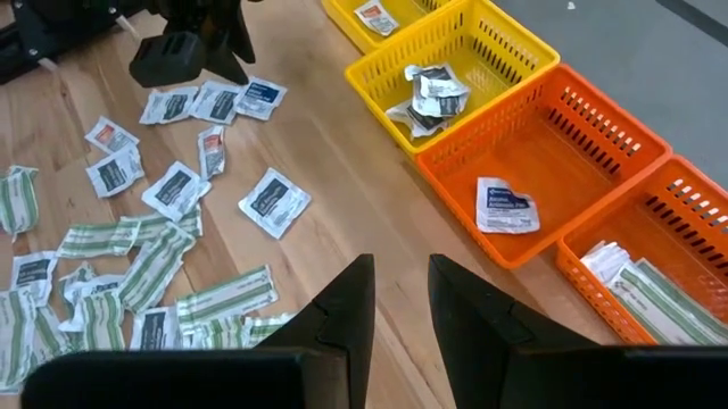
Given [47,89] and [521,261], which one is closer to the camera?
[521,261]

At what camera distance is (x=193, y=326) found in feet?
1.030

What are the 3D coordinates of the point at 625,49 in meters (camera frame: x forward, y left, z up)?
(1.434, -0.993, 0.613)

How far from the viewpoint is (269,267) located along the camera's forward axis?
0.331 m

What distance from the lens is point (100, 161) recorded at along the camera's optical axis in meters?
0.400

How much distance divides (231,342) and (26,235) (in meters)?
0.264

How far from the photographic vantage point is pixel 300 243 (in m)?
0.335

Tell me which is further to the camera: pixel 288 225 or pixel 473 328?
pixel 288 225

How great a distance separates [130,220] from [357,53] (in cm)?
29.6

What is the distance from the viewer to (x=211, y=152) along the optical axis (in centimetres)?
38.6

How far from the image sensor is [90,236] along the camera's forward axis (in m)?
0.365

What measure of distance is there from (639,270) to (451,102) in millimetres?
209

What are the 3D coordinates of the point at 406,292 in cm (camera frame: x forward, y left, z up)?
(30.7, -2.9, -7.3)

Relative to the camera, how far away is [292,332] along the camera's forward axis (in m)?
0.062

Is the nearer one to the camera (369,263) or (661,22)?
(369,263)

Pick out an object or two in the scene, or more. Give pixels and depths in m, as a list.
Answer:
- yellow tray [479,57]: 0.381 m
- orange tray [568,148]: 0.331 m

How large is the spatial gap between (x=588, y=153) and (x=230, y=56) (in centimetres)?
33.8

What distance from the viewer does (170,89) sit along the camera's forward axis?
42.9cm
